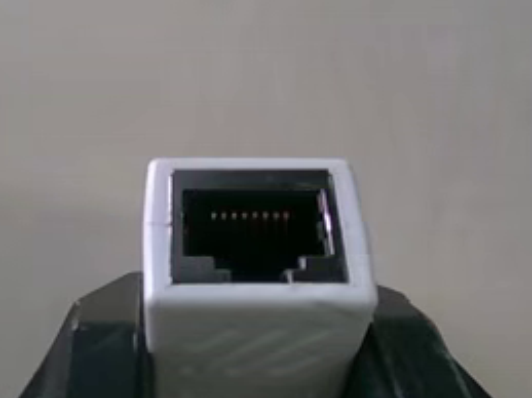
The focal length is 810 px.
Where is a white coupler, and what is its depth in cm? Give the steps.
Position in the image: (255, 300)
Opposite edges: (142, 312), (372, 312)
Size in pixels = 372 − 142 = 230 px
Physical size ≈ 2.1 cm
Distance from the camera = focal length × physical size ÷ size in pixels = 810 × 2.1 ÷ 230 = 7.4 cm
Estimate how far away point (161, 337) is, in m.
0.07
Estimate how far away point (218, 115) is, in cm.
12.5
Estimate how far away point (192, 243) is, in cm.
8.4
